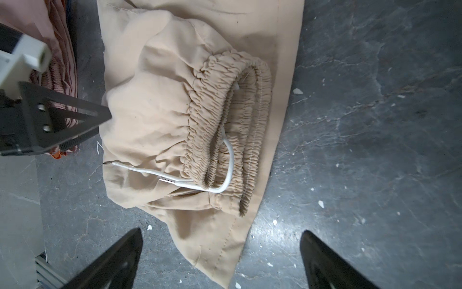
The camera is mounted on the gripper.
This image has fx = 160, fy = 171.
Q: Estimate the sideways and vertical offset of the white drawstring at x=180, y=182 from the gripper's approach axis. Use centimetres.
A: left: 4.4cm, then down: 2.8cm
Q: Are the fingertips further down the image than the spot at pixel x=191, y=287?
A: no
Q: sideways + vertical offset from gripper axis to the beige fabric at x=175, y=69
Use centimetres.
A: left: 4.2cm, then up: 7.8cm
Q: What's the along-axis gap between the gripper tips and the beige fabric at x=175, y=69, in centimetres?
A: ~10.6cm
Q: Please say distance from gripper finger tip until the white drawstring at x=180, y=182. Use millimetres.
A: ~96mm
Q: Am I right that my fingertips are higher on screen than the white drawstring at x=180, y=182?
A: no
